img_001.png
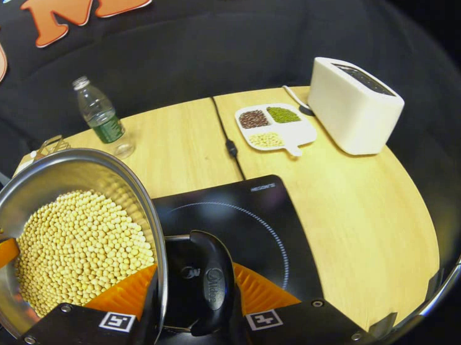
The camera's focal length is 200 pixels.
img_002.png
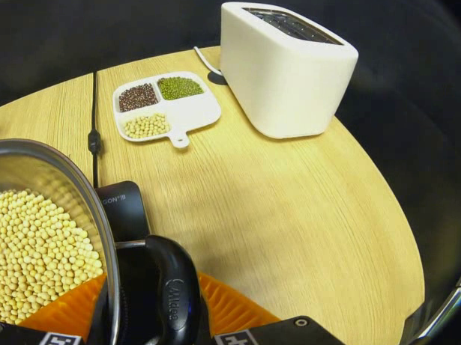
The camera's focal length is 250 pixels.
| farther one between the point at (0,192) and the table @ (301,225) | the table @ (301,225) |
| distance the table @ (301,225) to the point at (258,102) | 171mm |
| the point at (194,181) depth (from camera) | 273mm |
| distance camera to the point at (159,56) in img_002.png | 453mm |
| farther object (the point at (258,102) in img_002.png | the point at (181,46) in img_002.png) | the point at (181,46) in img_002.png |
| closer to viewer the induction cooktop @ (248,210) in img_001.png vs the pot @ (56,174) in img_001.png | the pot |
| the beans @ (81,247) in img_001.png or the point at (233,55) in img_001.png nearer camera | the beans @ (81,247) in img_001.png |
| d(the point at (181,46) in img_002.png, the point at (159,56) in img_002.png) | 108mm |
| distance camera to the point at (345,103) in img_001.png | 303mm |
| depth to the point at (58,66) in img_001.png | 365mm |
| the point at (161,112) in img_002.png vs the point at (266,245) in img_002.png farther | the point at (161,112) in img_002.png |
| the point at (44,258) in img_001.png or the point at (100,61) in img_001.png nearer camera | the point at (44,258) in img_001.png |
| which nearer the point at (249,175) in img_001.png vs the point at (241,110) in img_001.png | the point at (249,175) in img_001.png |
